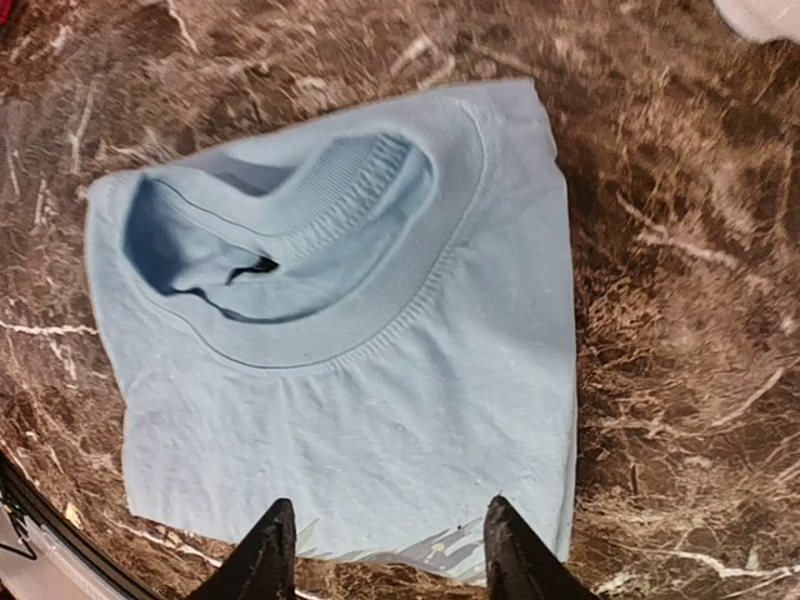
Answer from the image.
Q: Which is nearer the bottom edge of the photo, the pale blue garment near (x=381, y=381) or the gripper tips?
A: The gripper tips are nearer the bottom of the photo than the pale blue garment near (x=381, y=381).
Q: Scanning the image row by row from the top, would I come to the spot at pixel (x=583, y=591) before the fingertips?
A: No.
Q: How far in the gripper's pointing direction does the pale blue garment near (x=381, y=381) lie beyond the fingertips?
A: The pale blue garment near (x=381, y=381): 0.068 metres.
